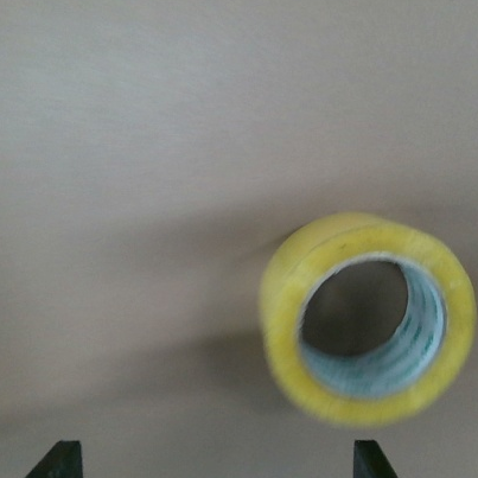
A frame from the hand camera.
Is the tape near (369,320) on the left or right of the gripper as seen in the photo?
right
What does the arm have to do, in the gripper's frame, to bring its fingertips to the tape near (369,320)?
Right: 8.4 centimetres; up: 2.5 centimetres; forward: 12.0 centimetres
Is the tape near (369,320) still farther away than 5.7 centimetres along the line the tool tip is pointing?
Yes
